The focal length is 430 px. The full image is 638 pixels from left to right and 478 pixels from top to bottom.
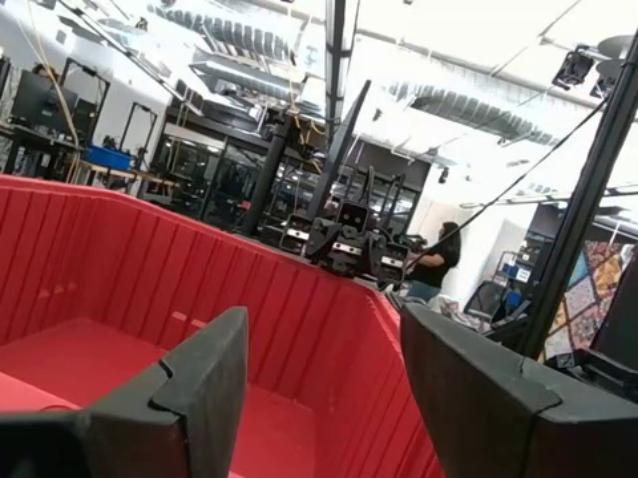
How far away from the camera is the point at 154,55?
5.748m

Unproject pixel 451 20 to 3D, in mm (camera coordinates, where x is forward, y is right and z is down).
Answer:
(4091, 1212, -2022)

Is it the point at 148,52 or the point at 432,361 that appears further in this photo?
the point at 148,52

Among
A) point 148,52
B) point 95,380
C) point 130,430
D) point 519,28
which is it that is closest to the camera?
point 130,430

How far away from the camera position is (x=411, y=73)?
4.757m

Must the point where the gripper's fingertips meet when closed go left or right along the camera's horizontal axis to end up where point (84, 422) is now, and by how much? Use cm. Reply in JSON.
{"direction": "left", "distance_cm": 2.0}

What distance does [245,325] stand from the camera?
0.099 m

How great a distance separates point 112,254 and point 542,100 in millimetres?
5060

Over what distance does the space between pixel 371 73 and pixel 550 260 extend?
441.9cm

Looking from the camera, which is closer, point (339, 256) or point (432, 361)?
point (432, 361)

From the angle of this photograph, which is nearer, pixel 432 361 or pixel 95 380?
pixel 432 361

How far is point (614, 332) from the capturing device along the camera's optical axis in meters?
3.422

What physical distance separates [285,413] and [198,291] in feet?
0.718

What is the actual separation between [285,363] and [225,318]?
1.880 ft

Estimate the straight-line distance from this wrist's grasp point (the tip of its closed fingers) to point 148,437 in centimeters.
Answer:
6.6

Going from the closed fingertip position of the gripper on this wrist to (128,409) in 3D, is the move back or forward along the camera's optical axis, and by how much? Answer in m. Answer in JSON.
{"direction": "back", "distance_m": 0.054}

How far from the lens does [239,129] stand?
19.996 ft

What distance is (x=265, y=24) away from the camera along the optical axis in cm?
465.7

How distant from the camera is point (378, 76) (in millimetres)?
4782

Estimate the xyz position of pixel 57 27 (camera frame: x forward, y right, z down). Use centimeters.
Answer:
(542.8, -347.5, -282.5)

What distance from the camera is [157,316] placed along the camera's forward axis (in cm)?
64.9

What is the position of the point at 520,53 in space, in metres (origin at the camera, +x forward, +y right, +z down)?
(4.203, 1.879, -1.741)

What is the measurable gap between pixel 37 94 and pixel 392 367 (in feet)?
16.284

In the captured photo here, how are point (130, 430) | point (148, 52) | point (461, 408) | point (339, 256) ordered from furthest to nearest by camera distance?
point (148, 52) > point (339, 256) > point (461, 408) > point (130, 430)

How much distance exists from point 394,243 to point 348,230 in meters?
0.070

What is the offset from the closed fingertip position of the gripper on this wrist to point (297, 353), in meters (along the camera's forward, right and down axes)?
(0.530, -0.034, 0.151)

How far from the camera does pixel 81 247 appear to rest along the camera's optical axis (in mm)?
584
